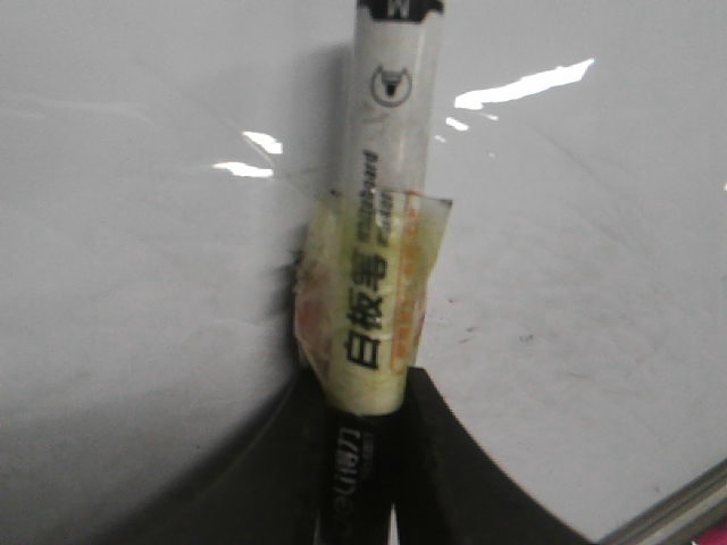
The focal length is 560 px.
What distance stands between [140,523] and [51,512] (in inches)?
0.69

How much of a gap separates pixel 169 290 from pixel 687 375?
169 millimetres

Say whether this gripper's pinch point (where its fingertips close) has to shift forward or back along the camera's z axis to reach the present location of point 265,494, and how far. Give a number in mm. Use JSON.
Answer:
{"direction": "back", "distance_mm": 46}

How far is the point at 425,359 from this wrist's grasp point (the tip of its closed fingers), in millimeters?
33

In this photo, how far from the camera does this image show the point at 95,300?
4.27 inches

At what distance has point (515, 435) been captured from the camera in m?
0.163

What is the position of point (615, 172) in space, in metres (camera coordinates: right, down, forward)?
(0.070, -0.022, 0.158)

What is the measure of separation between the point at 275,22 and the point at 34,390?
3.34 inches

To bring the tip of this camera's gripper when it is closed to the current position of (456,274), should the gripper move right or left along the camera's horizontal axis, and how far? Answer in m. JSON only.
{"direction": "right", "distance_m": 0.024}

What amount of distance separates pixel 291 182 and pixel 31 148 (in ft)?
0.157

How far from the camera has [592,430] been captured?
0.175 metres

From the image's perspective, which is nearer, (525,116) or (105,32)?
(105,32)

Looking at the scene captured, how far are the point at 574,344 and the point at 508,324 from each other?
0.026 metres

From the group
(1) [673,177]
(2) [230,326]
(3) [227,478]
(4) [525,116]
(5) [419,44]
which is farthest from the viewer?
(1) [673,177]

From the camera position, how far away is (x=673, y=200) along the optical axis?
170 millimetres

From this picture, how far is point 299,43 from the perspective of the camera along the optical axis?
11.5 centimetres

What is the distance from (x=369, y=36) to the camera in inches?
3.75

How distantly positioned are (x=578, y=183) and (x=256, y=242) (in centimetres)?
9.0

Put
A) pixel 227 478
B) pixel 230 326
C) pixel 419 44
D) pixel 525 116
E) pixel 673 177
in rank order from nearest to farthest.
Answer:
pixel 227 478
pixel 419 44
pixel 230 326
pixel 525 116
pixel 673 177

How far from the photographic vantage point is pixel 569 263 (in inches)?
6.23

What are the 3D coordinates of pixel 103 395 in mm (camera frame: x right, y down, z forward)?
(-52, 29, 112)

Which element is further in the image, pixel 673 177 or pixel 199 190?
pixel 673 177

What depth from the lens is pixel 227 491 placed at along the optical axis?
0.071 m

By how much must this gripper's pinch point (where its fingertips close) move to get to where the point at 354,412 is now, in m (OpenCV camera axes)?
(-0.001, -0.004, -0.015)

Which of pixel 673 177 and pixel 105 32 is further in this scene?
pixel 673 177

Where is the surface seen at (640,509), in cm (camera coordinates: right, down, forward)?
(9.4, 8.8, 19.2)

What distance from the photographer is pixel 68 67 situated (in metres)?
0.099
